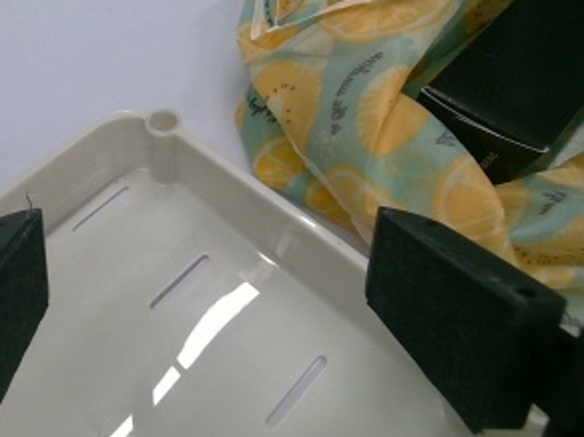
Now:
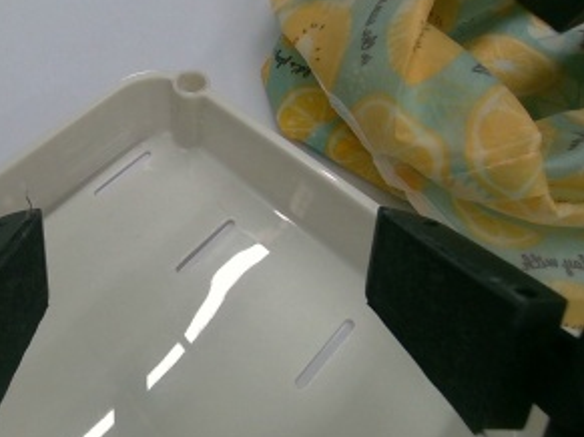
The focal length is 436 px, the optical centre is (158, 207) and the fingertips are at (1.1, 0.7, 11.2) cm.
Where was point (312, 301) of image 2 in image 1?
[287, 337]
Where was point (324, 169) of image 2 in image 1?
[302, 215]
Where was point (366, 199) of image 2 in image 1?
[346, 247]
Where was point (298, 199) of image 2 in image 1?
[275, 238]
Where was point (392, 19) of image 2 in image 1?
[362, 93]
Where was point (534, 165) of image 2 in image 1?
[500, 241]
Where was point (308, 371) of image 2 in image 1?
[280, 408]
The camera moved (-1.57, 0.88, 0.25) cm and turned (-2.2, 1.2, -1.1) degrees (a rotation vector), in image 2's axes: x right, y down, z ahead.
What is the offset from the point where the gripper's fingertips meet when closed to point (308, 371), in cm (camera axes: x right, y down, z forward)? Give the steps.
In image 1: (280, 408)
Lens distortion: small
Without the rotation = (280, 408) rotated by (2.2, -1.2, 1.1) degrees = (265, 389)
Disparity in x = 265 - 308 = -43 px
Pixels from centre = 265 - 158 = 107 px
Depth = (focal length * move right - pixels from centre * move ahead) / disparity = (436 * (-1.57) - 107 * 0.25) / (-43) = (-684.52 - 26.75) / (-43) = -711.27 / (-43) = 16.5 cm
Right of the camera = (x - centre x) * depth / focal length = (308 - 158) * 16.5 / 436 = 5.7 cm
Down from the camera = (y - centre y) * depth / focal length = (371 - 207) * 16.5 / 436 = 6.2 cm
From the fingertips = (right, down, depth) - fingertips = (5.7, 6.2, 16.5) - (1.1, 0.7, 11.2) = (4.6, 5.5, 5.3) cm
Between the fingers? no
